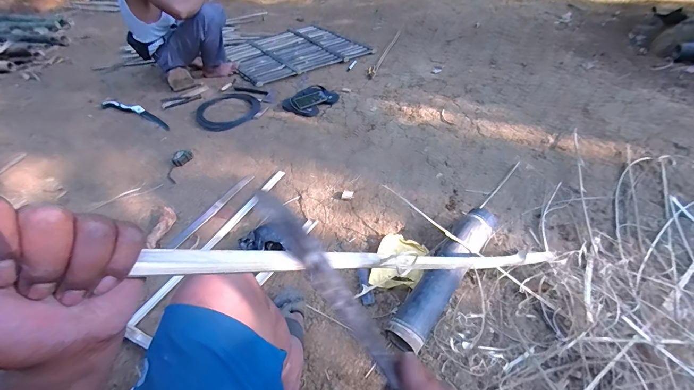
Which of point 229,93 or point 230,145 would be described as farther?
point 229,93

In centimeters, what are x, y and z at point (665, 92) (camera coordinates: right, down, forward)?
(161.5, -51.9, 162.0)

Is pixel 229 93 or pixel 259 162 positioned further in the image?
pixel 229 93

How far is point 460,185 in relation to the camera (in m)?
1.198

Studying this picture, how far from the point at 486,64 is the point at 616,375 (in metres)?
1.743

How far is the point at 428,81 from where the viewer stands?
1.850 m

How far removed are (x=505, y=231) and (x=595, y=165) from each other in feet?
1.760

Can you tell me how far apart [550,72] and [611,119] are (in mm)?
537

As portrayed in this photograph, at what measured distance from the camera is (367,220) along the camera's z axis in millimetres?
1119

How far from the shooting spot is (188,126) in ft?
5.217

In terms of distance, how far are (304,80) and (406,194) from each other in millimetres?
1100

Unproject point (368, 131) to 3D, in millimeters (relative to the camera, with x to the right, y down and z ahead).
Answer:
(102, -302, 1518)

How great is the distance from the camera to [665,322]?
0.751m

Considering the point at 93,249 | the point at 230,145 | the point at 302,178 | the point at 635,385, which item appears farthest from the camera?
the point at 230,145

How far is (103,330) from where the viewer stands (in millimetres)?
213

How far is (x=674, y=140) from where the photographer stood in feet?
4.274

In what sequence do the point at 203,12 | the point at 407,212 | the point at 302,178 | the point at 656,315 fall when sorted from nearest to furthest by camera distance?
the point at 656,315, the point at 407,212, the point at 302,178, the point at 203,12

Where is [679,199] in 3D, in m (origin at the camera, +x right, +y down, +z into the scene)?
(1.129, 0.015, 1.084)

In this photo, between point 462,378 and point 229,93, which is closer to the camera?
point 462,378

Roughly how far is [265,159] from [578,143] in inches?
52.25

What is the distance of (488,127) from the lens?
146.1 centimetres

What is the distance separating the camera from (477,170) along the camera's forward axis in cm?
125.3

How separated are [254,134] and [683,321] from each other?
62.88 inches
